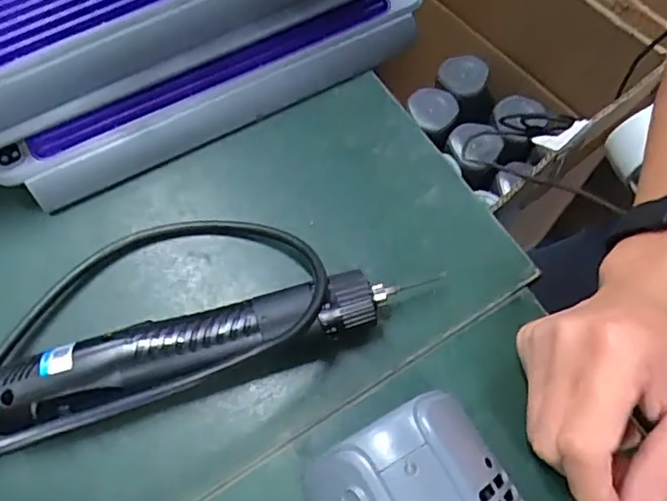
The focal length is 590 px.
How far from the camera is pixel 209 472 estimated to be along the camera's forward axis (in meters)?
0.31

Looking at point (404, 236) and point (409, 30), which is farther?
point (409, 30)

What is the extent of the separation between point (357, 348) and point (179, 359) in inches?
3.86

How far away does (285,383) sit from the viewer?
32.7 centimetres

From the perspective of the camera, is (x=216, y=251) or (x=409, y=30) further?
(x=409, y=30)

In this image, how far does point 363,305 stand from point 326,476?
10.0cm

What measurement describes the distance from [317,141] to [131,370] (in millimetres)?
187

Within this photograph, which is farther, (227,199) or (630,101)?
(630,101)

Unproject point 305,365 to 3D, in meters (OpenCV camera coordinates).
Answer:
(-0.015, 0.064, 0.331)

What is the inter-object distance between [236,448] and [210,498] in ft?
0.09

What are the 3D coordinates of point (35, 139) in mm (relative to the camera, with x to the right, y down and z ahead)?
(-178, -66, 356)

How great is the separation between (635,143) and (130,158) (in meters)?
0.43

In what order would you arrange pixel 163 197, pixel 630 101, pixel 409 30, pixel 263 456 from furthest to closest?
pixel 630 101 → pixel 409 30 → pixel 163 197 → pixel 263 456

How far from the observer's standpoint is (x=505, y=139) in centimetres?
87.6

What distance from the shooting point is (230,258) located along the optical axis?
0.36 m

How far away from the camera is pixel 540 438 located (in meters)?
0.27

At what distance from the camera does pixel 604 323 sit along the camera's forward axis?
0.25 m

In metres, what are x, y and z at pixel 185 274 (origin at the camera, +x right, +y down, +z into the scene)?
(-0.089, 0.014, 0.357)

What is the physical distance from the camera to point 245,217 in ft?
1.20

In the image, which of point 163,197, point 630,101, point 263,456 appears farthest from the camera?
point 630,101

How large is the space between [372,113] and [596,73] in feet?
1.46

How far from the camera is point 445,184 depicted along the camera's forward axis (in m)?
0.38

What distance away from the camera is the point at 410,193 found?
1.249 ft
